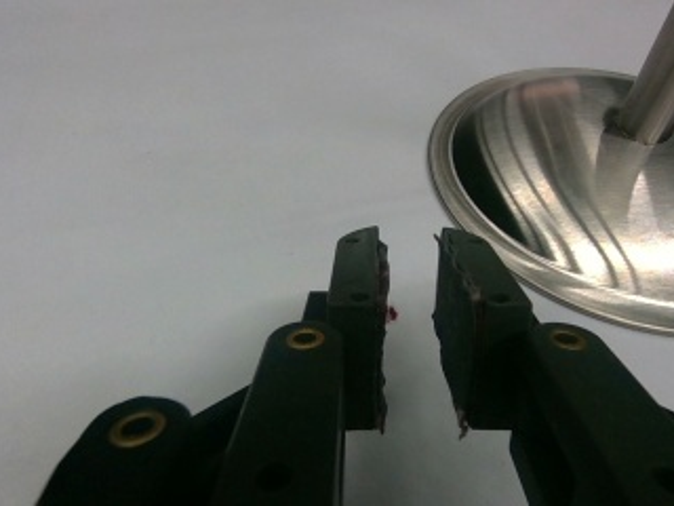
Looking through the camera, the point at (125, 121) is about 8.0 in away.
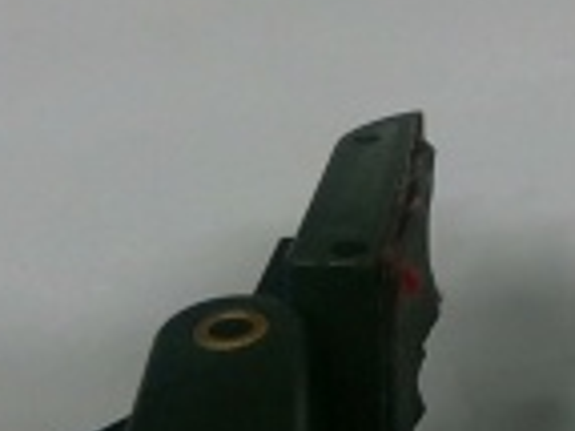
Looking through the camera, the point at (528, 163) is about 5.6 in away.
